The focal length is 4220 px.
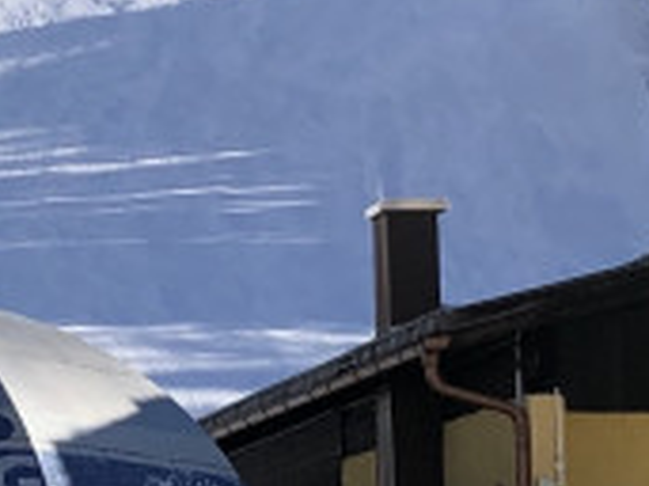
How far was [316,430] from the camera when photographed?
2914cm

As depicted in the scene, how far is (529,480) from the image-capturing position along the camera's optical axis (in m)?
23.4

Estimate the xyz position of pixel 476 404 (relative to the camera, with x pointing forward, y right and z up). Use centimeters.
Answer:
(2382, 86, -91)

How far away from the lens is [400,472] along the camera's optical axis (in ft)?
85.3

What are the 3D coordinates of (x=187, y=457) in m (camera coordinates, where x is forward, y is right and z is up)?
(23.47, -0.76, -1.19)

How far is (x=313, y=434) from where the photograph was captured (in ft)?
96.0

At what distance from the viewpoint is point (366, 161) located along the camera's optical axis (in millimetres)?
68343

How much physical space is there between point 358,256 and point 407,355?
125 feet

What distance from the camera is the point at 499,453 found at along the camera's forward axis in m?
24.5

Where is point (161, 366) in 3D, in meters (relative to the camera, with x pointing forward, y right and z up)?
(55.97, -2.17, -1.64)

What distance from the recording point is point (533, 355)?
24.5 metres

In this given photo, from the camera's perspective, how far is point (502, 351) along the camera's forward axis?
24808 millimetres

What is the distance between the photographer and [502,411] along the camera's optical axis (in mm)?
23619
